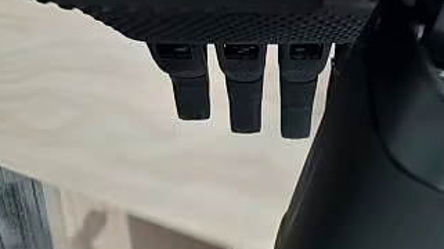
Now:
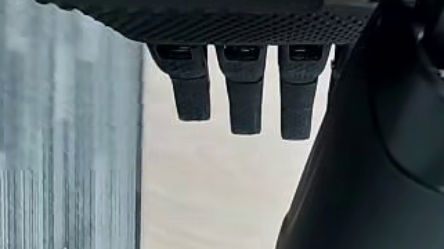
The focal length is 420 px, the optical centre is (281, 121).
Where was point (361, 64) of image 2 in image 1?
on the gripper
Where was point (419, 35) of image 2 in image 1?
on the gripper
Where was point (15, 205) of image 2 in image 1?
out of view
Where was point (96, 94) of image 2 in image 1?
out of view
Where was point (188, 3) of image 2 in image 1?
on the gripper
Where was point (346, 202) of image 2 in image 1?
on the gripper
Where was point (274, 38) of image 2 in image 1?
on the gripper
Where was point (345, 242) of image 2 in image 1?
on the gripper
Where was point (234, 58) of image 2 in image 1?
on the gripper
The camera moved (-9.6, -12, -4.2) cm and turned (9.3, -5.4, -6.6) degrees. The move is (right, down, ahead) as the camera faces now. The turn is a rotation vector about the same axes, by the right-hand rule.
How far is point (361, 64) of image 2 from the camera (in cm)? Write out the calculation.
In image 1: it moves with the camera, so can't triangulate
Depth ~ 6.1 cm
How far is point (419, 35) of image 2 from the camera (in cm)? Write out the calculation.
In image 1: it moves with the camera, so can't triangulate
Depth ~ 5.7 cm
